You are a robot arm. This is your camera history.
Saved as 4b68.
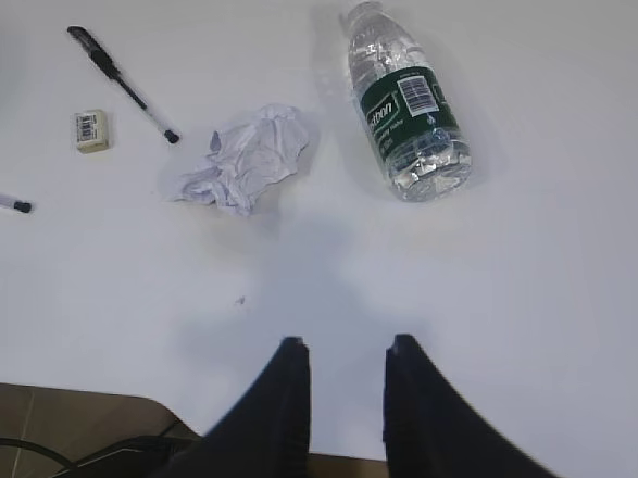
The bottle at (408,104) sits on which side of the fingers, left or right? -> right
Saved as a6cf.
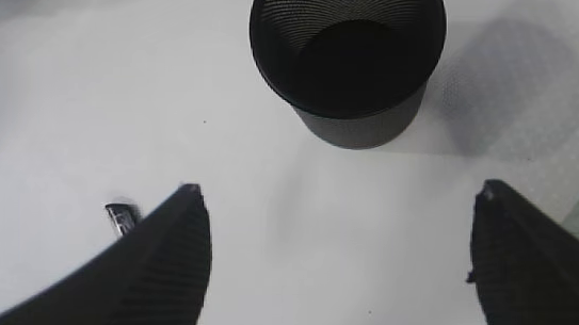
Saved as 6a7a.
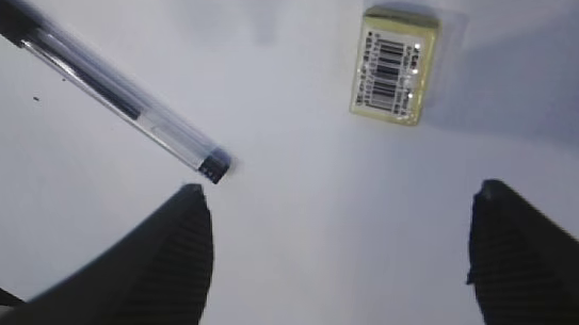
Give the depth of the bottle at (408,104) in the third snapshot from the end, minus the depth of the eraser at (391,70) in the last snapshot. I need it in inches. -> 9 inches
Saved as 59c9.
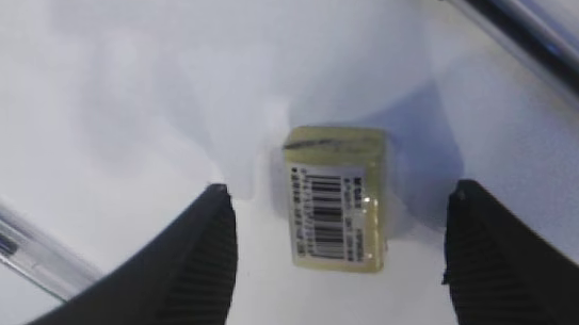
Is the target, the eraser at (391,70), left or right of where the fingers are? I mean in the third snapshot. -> right
